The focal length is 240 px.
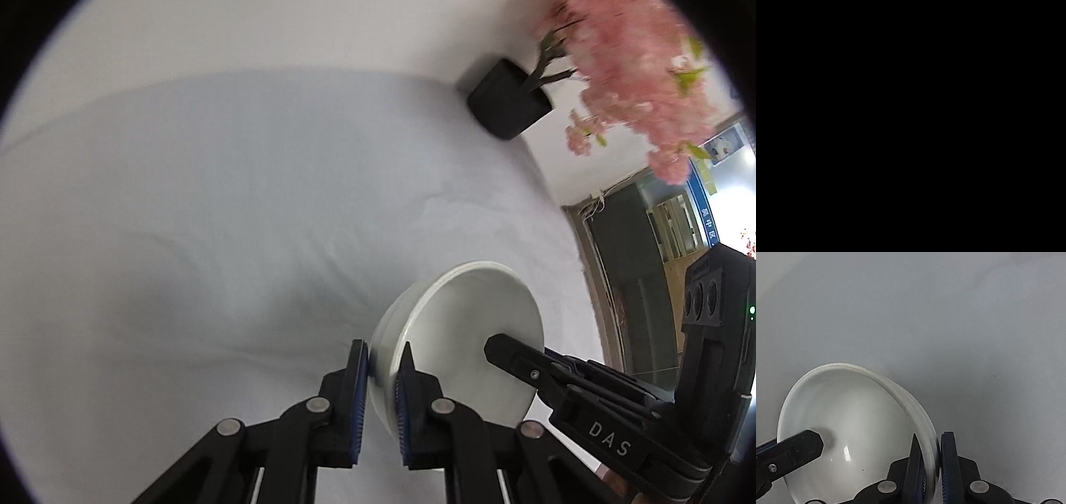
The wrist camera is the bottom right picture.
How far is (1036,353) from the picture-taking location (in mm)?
109

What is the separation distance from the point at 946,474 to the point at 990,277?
0.365ft

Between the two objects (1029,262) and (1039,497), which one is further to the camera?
(1029,262)

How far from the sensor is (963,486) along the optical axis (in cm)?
7.8

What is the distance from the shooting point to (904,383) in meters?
0.142

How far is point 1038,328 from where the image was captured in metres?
0.110

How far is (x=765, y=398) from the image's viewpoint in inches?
8.73

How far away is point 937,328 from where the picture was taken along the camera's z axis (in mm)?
138

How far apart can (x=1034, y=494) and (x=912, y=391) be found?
8.8 centimetres

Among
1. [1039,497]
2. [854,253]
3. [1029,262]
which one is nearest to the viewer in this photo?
[1039,497]

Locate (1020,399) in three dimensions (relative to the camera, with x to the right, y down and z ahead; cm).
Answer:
(5.4, 1.1, 10.9)

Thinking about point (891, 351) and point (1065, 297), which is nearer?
point (1065, 297)

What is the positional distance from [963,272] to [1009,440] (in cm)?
10.3

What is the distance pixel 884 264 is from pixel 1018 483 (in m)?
0.174

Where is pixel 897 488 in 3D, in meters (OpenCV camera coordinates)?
(-0.005, 0.039, 0.078)

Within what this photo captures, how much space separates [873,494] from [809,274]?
23.0cm

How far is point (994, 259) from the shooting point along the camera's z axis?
128 millimetres

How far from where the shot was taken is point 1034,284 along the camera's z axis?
4.49 inches

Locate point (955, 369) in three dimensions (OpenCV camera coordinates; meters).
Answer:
(0.024, -0.005, 0.129)

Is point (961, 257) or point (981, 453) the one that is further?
point (961, 257)

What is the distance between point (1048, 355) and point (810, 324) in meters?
0.191

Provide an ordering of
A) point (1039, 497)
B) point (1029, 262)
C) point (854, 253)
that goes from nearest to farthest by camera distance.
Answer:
point (1039, 497), point (1029, 262), point (854, 253)

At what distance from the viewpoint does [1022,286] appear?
0.118 metres
